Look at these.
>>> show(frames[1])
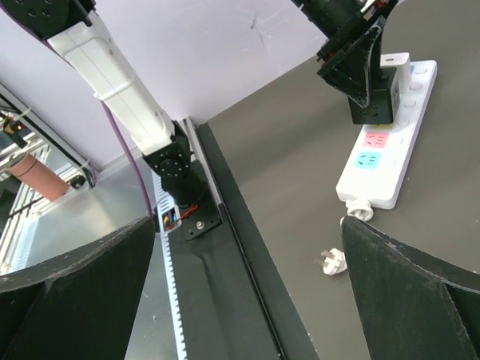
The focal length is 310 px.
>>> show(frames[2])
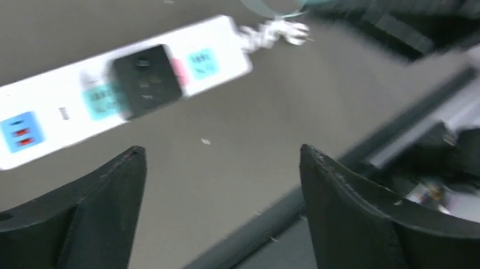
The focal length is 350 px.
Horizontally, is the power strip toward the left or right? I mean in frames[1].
right
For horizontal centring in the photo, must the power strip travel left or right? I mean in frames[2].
right
